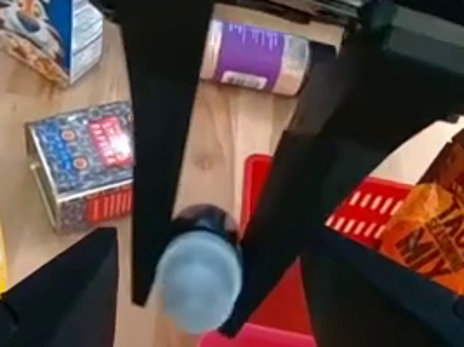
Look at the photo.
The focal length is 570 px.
Suppose a depth sensor read the grey cap located at <198, 273> as exactly as far away as the purple jar, and the reading for the purple jar was accurate. Was the reading for the grey cap located at <198, 273> too low or too high? Answer: too high
If an ultrasonic sensor beside the lens pinged both, which echo would return last: the purple jar or the grey cap located at <198, 273>? Answer: the purple jar
